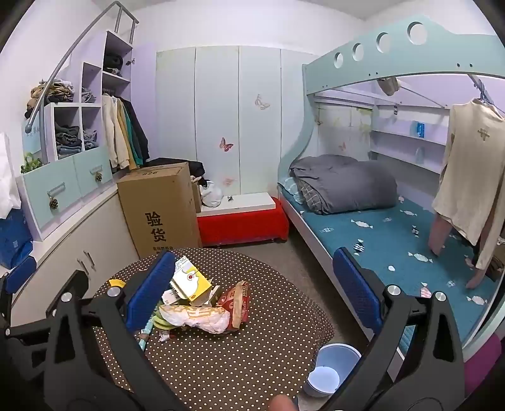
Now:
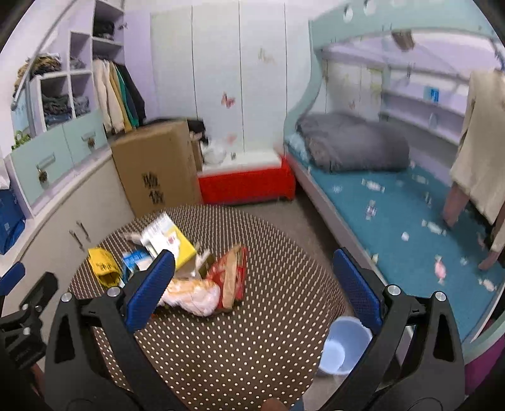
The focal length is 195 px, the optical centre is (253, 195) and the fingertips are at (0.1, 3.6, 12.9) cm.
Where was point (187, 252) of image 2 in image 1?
[204, 286]
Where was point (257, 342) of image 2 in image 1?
[259, 354]
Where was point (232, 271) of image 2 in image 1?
[238, 300]
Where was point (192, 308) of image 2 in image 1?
[208, 328]
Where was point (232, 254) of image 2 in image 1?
[238, 287]
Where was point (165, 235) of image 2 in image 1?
[185, 273]
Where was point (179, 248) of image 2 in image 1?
[197, 283]
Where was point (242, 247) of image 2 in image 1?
[246, 282]
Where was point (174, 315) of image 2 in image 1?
[190, 336]
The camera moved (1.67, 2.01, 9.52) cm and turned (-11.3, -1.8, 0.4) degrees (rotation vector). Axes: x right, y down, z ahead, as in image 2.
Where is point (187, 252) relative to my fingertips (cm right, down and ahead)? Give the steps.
Same point in image 1: (204, 286)
Lens distortion: significant, but it mostly cancels in the depth
Corrected for the turn = (204, 286) rotated by (11.3, 1.8, -0.4) degrees = (214, 242)
Parallax in x = 214 − 187 = 27 px
Pixels from centre = 214 − 253 = -39 px
Depth = (focal length × move right − pixels from centre × move ahead) / parallax = (195 × 1.67 − (-39) × 9.52) / 27 = (325.65 − (-371.28)) / 27 = 696.93 / 27 = 25.8 cm
Right of the camera ≈ -9.5 cm
Down from the camera ≈ 8.1 cm
From the fingertips = (right, down, depth) − fingertips = (-9.5, 8.1, 25.8) − (0.1, 3.6, 12.9) = (-9.6, 4.5, 12.9) cm
Is that point where the fingertips would close? no
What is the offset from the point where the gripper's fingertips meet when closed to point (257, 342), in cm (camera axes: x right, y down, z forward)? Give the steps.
Same point in image 1: (259, 354)
Lens distortion: too large to triangulate
Estimated depth ≈ 22.4 cm
Right of the camera ≈ 0.6 cm
Down from the camera ≈ 21.5 cm
From the fingertips = (right, down, depth) − fingertips = (0.6, 21.5, 22.4) − (0.1, 3.6, 12.9) = (0.5, 17.9, 9.5) cm
Is that point where the fingertips would close? no
